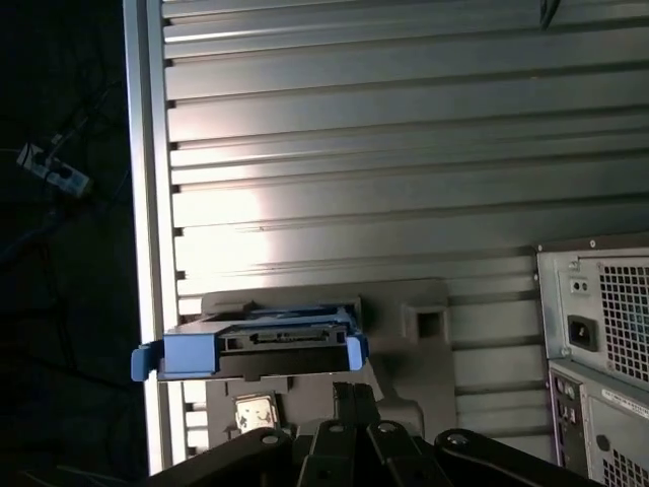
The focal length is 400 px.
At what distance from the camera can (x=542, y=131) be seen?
0.359 metres

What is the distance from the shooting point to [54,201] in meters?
1.196

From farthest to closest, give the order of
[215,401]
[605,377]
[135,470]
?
[135,470] → [215,401] → [605,377]

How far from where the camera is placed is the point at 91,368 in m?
1.187

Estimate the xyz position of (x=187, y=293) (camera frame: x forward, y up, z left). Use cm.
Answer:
(36.4, -4.1, 12.5)

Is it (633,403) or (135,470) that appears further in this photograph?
(135,470)

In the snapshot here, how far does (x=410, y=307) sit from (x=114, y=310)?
1119mm

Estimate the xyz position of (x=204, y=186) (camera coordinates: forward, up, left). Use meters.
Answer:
(0.368, 0.058, 0.111)

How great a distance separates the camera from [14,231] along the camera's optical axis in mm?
1198

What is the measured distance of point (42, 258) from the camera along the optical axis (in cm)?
119.7

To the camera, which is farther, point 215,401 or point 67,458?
point 67,458

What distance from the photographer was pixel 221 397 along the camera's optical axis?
0.348 metres

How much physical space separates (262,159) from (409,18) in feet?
0.616

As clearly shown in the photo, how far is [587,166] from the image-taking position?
0.357 metres

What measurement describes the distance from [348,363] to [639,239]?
0.595ft

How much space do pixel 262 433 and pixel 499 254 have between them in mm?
307

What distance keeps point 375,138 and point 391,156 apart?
22mm

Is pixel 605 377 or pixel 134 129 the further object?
pixel 134 129

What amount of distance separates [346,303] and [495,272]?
0.460ft

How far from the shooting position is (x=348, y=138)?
1.195ft

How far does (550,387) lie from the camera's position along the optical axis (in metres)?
0.340

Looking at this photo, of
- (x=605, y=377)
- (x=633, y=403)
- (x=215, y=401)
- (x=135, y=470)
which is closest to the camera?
(x=633, y=403)

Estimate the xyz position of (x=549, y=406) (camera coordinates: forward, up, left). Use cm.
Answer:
(35.0, -13.9, -19.8)
